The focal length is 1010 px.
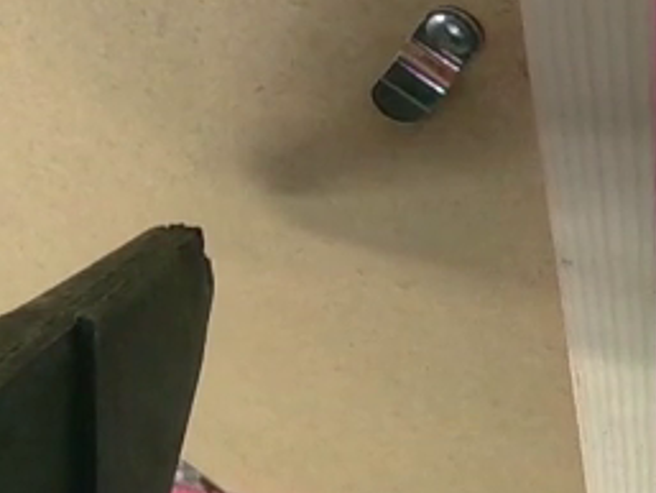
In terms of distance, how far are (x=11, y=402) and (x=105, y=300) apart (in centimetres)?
2.2

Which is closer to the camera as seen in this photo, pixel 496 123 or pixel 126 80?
pixel 496 123

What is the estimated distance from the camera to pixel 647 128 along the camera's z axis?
111 millimetres

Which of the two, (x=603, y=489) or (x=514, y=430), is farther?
(x=514, y=430)

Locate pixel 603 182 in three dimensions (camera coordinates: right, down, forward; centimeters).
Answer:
(3.4, -0.8, 12.0)

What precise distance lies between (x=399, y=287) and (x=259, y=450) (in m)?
0.101

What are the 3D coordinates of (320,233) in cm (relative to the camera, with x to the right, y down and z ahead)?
(-0.1, -0.3, 17.9)

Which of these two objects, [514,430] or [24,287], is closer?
[514,430]

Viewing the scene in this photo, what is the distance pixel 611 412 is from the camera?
0.160 meters

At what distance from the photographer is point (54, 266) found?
23.4 cm

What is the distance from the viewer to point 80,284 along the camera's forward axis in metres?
0.121

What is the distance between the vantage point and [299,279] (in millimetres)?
195

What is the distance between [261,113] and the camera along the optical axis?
0.161m

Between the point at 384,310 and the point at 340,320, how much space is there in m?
0.013

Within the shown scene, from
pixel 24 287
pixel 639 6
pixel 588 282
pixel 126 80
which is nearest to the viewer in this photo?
pixel 639 6

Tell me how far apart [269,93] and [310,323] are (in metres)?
0.063

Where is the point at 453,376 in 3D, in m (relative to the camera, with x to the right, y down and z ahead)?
(0.025, 0.025, 0.199)

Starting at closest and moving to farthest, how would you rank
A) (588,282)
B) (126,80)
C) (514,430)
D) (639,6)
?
1. (639,6)
2. (588,282)
3. (126,80)
4. (514,430)

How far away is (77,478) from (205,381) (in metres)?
0.138

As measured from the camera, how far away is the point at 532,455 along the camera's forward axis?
0.691 feet

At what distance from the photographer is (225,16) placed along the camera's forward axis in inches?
5.77

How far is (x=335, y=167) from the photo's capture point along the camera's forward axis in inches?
6.41
